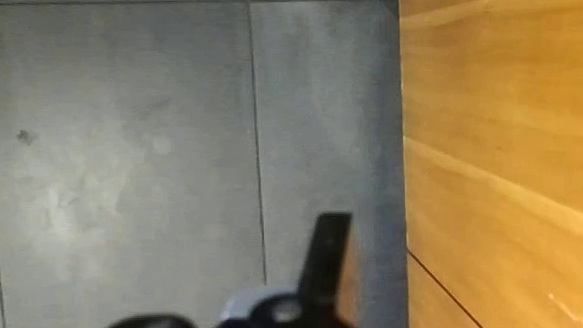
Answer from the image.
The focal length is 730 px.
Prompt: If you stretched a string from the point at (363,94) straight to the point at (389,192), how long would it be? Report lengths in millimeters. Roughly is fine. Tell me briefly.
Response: Best guess: 128 mm.

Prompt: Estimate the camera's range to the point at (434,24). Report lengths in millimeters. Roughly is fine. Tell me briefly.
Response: Roughly 642 mm.

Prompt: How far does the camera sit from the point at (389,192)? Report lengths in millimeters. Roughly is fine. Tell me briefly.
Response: That's 919 mm.

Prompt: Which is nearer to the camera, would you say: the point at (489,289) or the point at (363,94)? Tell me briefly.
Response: That would be the point at (489,289).

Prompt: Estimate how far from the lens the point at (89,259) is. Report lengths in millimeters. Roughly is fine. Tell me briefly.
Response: It's about 924 mm away.

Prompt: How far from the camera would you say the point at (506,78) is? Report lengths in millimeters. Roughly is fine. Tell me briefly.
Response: Somewhere near 478 mm.

